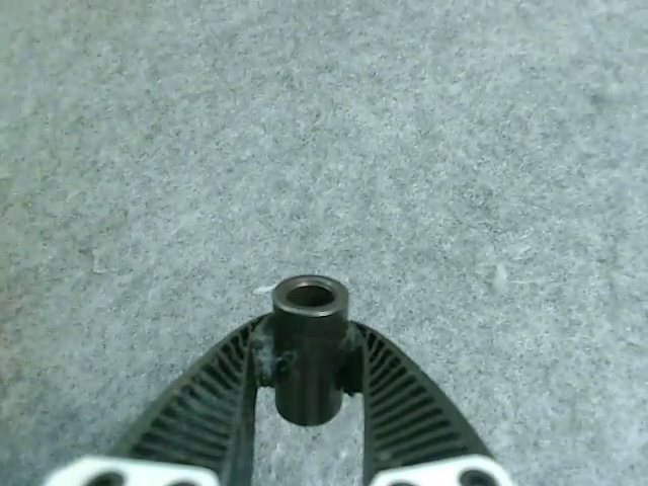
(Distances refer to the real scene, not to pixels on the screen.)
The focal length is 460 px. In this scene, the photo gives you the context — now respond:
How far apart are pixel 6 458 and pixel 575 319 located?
26.1cm

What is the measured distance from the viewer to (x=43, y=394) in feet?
0.693

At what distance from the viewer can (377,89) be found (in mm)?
268

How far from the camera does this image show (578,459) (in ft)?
0.596

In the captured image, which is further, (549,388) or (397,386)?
(549,388)

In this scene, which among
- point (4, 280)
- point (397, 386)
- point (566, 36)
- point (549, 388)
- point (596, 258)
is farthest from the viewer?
point (566, 36)

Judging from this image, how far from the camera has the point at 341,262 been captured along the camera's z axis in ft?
0.739

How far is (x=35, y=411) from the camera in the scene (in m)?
0.209

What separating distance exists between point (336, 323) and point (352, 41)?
229 millimetres

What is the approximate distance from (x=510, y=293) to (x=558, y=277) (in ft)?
0.077

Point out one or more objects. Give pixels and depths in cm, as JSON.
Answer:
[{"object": "dark cylindrical sleeve", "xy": [311, 358], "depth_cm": 11.0}]

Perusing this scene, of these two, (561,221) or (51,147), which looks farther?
(51,147)

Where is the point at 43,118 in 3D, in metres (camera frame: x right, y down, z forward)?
(-0.181, -0.077, 0.282)

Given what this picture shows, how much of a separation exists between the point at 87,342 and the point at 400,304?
5.94 inches

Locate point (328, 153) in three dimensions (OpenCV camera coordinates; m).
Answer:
(-0.004, -0.050, 0.252)

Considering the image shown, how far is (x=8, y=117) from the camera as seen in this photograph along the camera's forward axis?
286mm

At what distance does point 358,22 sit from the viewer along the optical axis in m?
0.291

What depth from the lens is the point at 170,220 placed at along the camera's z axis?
0.244 metres
